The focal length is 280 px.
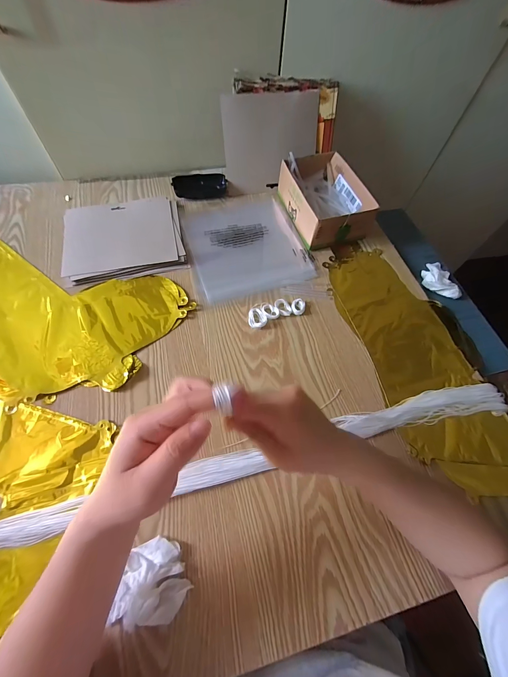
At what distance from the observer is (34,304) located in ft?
1.485

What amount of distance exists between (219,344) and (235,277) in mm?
140

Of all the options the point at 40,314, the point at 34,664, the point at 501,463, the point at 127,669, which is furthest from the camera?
the point at 40,314

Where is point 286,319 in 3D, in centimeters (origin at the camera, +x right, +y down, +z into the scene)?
(5.3, -3.1, 46.5)

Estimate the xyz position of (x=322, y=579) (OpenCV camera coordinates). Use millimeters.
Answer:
(75, 264, 307)

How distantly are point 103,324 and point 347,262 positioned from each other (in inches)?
17.38

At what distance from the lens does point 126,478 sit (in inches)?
6.72

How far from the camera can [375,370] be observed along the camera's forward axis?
1.402 ft

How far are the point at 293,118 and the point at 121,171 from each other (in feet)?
1.291

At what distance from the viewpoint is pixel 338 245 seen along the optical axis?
1.819 feet

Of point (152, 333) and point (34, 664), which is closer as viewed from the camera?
point (34, 664)

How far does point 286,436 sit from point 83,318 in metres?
0.391

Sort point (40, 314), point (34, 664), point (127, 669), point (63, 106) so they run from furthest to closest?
1. point (63, 106)
2. point (40, 314)
3. point (127, 669)
4. point (34, 664)

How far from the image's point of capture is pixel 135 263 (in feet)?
1.655

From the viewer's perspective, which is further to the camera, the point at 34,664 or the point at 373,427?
the point at 373,427

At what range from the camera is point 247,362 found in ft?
1.390

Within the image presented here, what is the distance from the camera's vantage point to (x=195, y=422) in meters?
0.179

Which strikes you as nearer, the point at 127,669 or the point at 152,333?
the point at 127,669

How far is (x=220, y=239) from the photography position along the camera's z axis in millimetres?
544

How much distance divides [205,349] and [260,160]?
434 millimetres

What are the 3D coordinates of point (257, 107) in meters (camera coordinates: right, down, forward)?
(0.007, -0.444, 0.537)

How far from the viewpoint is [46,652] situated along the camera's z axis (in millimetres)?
199

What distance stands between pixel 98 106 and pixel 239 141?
0.277 meters
